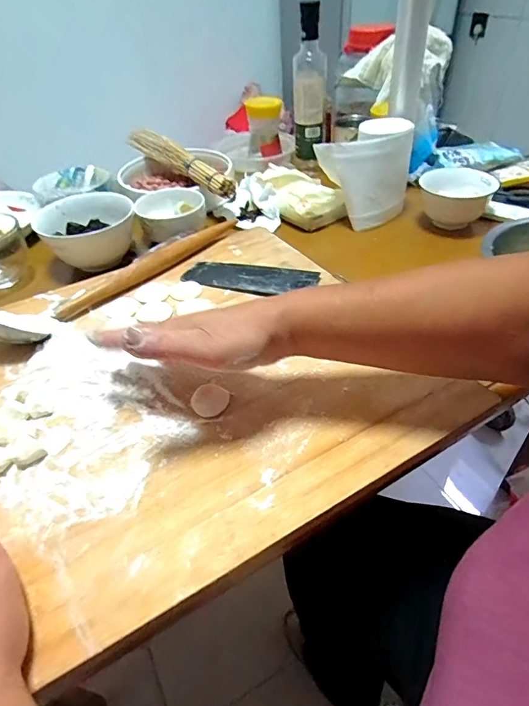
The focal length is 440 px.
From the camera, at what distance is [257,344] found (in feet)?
1.100

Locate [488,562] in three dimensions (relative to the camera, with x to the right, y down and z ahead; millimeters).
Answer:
(143, 134, 272)

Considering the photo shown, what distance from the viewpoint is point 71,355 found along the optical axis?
479 mm

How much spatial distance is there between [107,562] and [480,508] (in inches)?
43.43

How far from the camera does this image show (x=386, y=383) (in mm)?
420

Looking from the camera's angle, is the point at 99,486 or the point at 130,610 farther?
the point at 99,486

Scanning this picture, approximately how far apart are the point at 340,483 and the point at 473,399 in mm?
153

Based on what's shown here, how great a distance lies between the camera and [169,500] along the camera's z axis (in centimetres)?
35.0

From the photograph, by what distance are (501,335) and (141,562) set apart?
30.4 cm

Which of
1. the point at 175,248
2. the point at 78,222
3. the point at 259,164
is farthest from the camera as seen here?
the point at 259,164

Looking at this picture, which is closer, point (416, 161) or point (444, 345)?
point (444, 345)

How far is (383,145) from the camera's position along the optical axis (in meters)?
0.637

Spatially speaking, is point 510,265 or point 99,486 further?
point 99,486

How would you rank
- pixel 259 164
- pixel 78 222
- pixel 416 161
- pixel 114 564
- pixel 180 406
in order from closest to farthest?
1. pixel 114 564
2. pixel 180 406
3. pixel 78 222
4. pixel 416 161
5. pixel 259 164

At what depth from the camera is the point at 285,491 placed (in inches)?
13.57

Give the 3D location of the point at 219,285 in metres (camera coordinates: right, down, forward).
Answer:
(-0.057, -0.087, 0.569)

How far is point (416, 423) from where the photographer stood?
1.270ft

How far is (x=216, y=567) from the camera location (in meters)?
0.309

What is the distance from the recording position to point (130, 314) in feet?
1.739

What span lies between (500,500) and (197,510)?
42.97 inches

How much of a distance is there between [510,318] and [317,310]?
0.445 ft

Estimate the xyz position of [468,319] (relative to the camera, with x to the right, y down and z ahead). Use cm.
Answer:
(14.4, -2.3, 30.4)

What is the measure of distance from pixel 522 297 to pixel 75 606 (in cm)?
37.3
